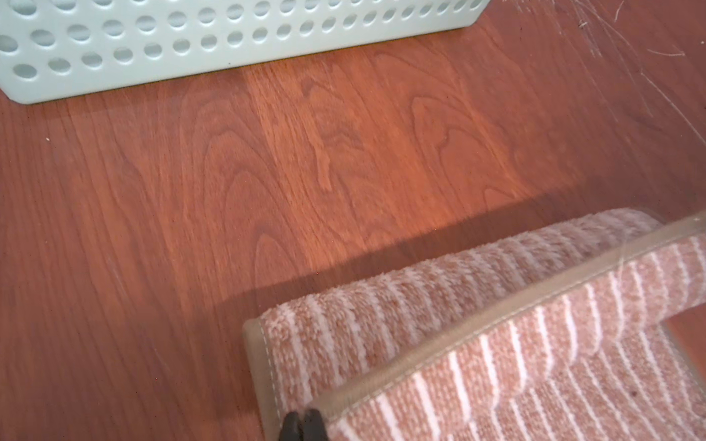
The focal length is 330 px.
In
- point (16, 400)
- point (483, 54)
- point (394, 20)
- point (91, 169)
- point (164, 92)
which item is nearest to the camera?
point (16, 400)

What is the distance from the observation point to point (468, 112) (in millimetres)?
238

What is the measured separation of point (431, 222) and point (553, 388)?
0.295ft

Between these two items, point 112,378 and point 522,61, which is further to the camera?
point 522,61

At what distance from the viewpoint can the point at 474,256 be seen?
0.17 m

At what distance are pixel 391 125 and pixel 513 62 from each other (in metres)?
0.12

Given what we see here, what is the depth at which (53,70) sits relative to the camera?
0.14 m

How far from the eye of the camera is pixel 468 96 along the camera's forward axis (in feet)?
0.80

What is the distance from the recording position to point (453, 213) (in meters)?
0.21

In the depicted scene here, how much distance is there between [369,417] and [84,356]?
121 millimetres

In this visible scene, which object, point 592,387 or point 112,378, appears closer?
point 112,378

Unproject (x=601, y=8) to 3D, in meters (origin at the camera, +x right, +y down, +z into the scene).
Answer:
(0.208, -0.170, 0.324)

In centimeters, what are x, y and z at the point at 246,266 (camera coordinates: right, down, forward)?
(-5.4, 2.2, 16.0)

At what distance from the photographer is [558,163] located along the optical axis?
245mm

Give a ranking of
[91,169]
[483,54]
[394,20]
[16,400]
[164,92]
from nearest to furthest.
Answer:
[16,400] → [91,169] → [164,92] → [394,20] → [483,54]

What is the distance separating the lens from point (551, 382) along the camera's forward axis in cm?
16.0

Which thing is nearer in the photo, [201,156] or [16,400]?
[16,400]

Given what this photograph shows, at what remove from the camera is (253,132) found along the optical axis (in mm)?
187

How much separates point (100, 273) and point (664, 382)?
27.0 cm

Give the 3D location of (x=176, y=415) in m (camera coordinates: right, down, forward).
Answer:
(-0.075, 0.077, 0.130)

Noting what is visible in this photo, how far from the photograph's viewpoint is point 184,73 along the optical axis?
0.18m

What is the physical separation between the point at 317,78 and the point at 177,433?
7.58 inches

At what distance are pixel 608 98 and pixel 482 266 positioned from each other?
0.673 ft
